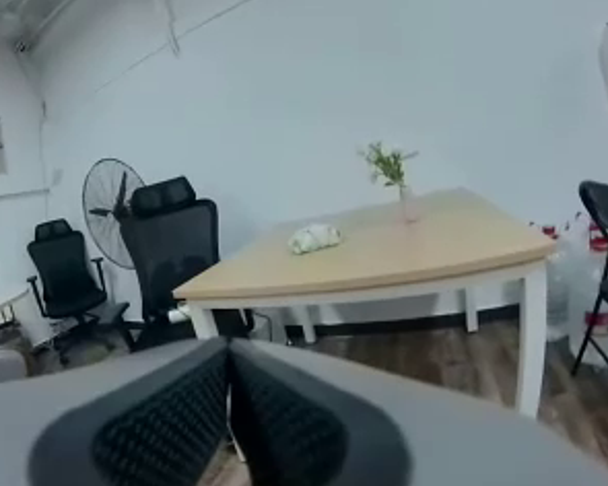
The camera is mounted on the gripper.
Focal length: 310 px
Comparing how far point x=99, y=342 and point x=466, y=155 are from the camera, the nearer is point x=466, y=155.
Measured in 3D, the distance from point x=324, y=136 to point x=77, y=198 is 2.26 metres.
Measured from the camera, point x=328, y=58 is 1.50 metres away.
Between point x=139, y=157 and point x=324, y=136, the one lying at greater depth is point x=139, y=157.
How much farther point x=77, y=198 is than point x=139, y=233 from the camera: 0.86 metres.
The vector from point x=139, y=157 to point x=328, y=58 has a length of 1.50 metres.
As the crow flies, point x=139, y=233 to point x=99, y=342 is 1.45 metres.
